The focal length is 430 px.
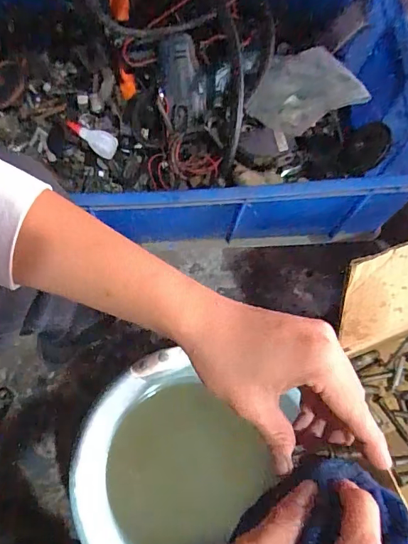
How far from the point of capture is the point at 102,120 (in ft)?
2.356

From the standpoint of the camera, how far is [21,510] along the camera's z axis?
2.219ft

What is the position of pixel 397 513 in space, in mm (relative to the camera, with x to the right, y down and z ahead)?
(110, 145, 250)

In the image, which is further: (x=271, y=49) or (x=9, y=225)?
(x=271, y=49)

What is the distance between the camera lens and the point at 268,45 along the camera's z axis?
2.268 feet

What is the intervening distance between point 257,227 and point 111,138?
0.270m

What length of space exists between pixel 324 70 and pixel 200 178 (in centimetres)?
22.3

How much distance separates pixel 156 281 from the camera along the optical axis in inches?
10.80

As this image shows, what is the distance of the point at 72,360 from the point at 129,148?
1.333ft

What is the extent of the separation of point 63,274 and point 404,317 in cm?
55.0

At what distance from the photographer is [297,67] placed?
69.2 cm

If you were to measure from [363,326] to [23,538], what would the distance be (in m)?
0.665

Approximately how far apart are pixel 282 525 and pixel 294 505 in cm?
1.4

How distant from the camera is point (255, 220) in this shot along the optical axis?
0.651 m

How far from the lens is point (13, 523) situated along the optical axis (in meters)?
0.663

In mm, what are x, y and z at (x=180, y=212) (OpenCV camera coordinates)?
(-41, -70, 604)

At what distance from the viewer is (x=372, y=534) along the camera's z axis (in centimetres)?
21.9

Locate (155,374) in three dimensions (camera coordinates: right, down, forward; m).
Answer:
(-0.086, 0.174, 0.665)

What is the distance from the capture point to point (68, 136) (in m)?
0.711

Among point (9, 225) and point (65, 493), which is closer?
point (9, 225)
